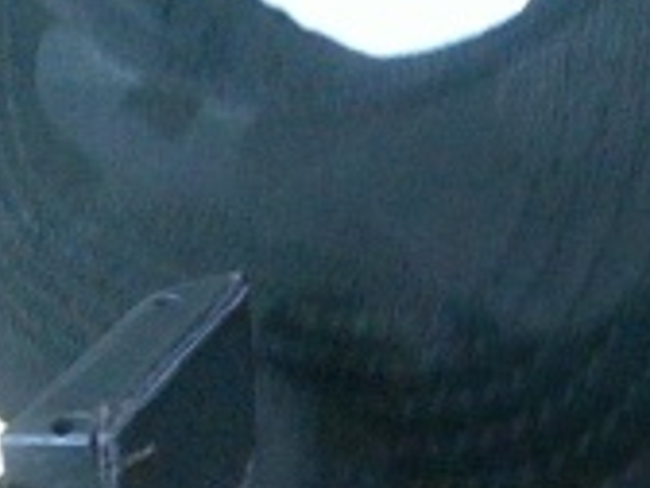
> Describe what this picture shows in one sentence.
A blurry close-up of a dark, bluish-grey surface with a bright white patch at the top and an angular, dark, box-like part at the lower left.
> For this image, determine the depth of the spot located at column 497, row 408. Round it. Say it as you would aloud.
Ten centimetres
> Which is the more faraway one, the point at column 392, row 466 or the point at column 214, row 319?
The point at column 392, row 466
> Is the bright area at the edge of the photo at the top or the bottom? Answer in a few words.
At the top
> Distance from camera: which is greater, the point at column 137, row 257 or the point at column 454, row 431?
The point at column 137, row 257
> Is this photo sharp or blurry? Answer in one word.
Blurry
